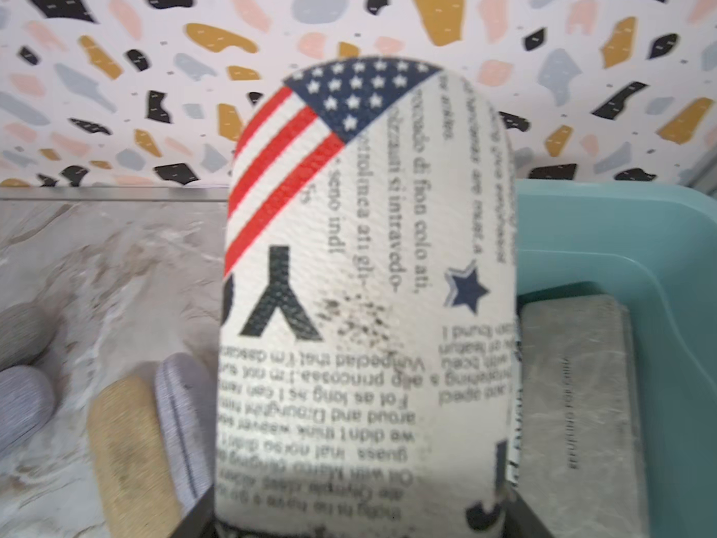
forward reach from the fingertips to the grey case seen at (574, 427): 9.5 cm.
side shift to align with the grey case seen at (574, 427): 13.4 cm to the right.
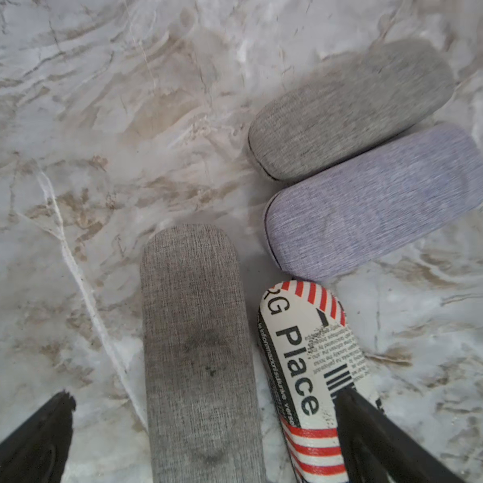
forward reach from the fingertips to the grey case seen at (197, 334): 5.1 cm.
side shift to align with the grey case seen at (197, 334): 0.3 cm to the left.
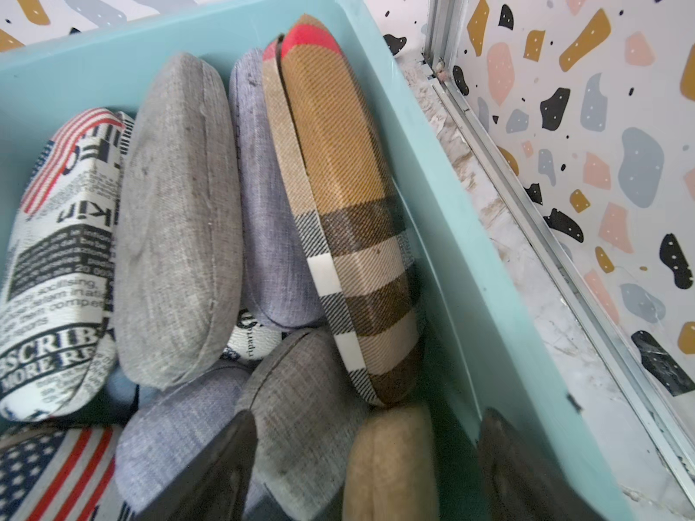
side shift to align with the tan case seen at (391, 460): 0.8 cm to the right.
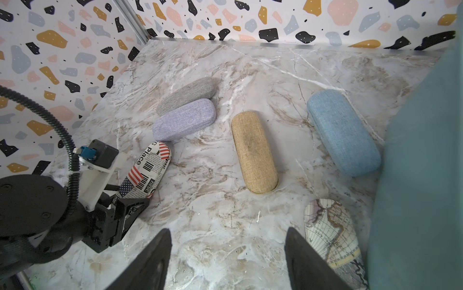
side shift to align with the map-print case seen at (330, 231): 13.3 cm to the right.
